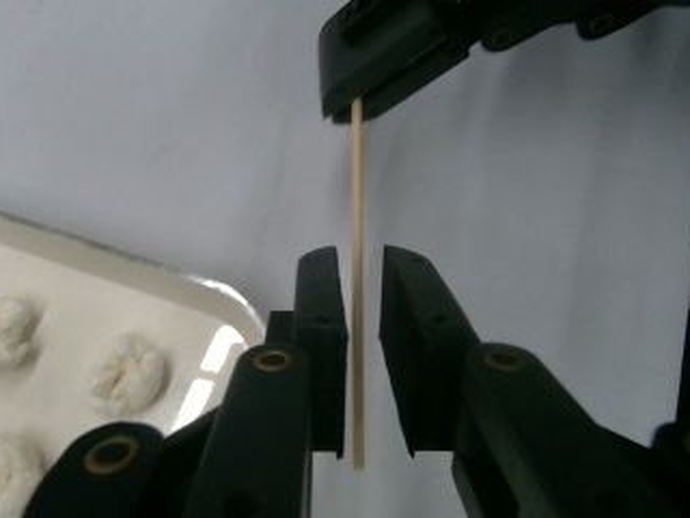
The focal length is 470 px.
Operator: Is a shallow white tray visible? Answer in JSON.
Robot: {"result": true}
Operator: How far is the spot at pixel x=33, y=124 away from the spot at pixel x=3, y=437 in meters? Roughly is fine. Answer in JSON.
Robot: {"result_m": 0.11}
